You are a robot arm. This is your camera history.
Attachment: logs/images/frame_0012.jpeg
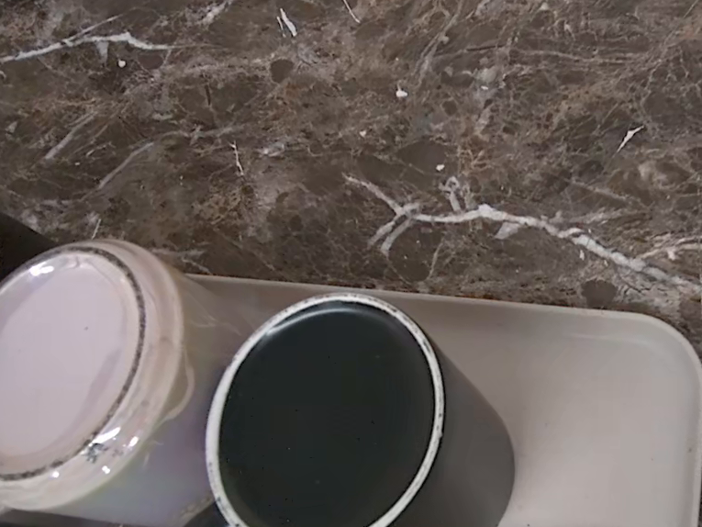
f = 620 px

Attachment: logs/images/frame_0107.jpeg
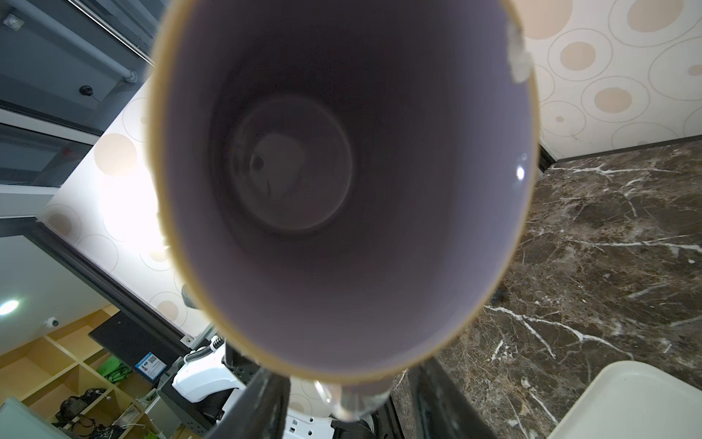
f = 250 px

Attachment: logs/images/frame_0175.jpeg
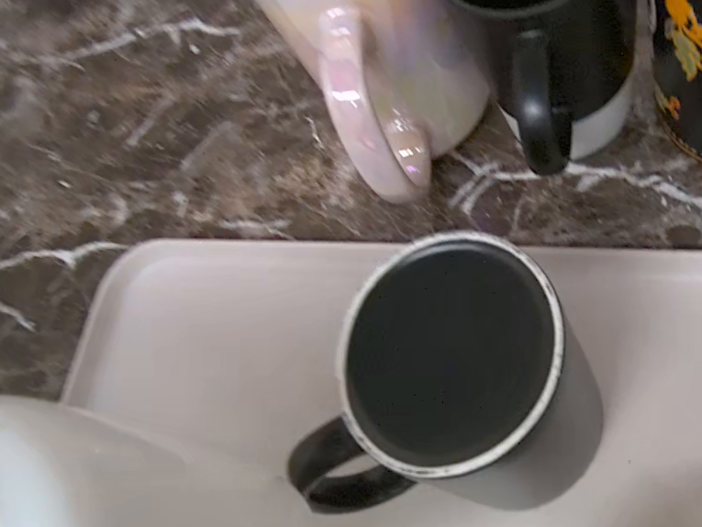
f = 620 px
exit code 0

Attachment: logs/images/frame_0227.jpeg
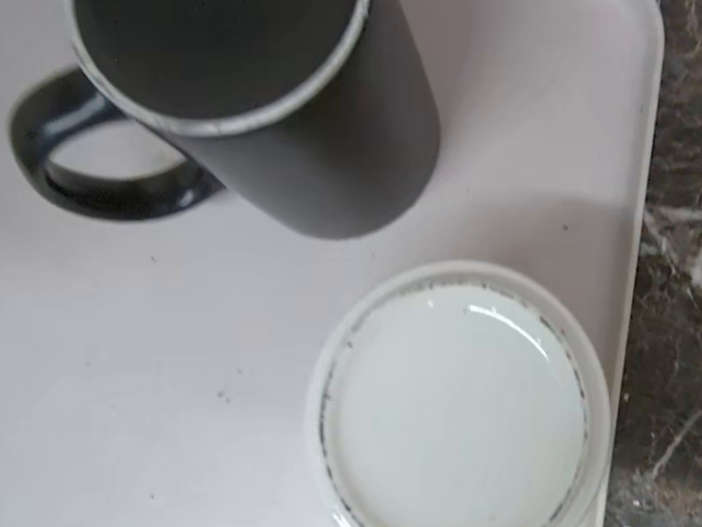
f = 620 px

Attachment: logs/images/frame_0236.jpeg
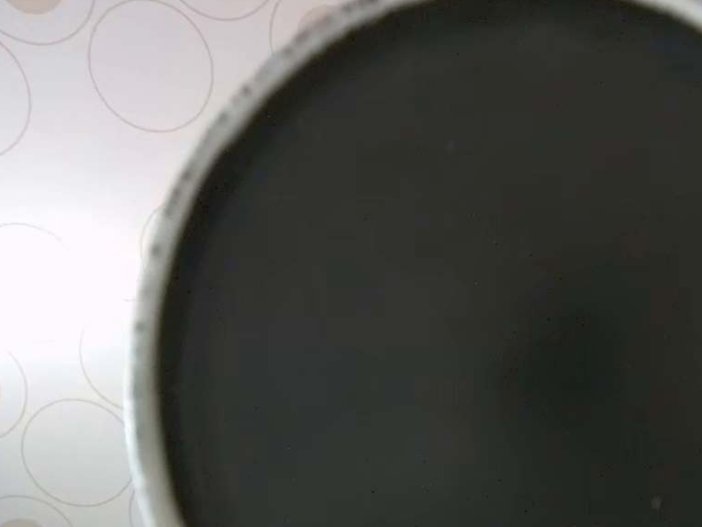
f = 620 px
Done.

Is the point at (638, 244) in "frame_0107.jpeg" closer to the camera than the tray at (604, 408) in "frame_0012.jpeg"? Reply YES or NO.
NO
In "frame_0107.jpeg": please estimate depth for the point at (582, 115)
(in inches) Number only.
21.8
